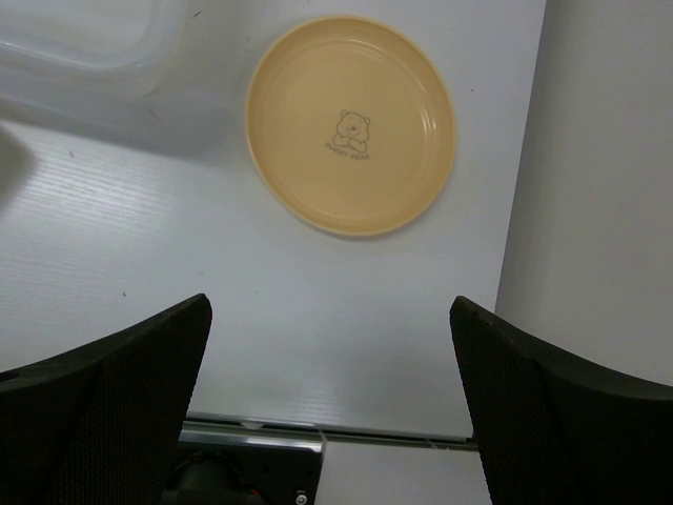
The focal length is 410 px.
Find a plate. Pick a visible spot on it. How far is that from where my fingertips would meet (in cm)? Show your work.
Where the fingertips would meet: pixel (329, 302), depth ≈ 14.9 cm
Plate: pixel (351, 125), depth ≈ 39.0 cm
Forward = object depth − fingertip depth = 39.0 − 14.9 = 24.1 cm
Right of the fingertips ≈ 1.1 cm
Down from the fingertips ≈ -13.6 cm
Total distance = √(forward² + right² + down²) = √(24.1² + 1.1² + (-13.6)²) = 27.7 cm
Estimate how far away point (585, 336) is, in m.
0.383
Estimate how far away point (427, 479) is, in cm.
41.0
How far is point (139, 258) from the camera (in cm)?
34.1
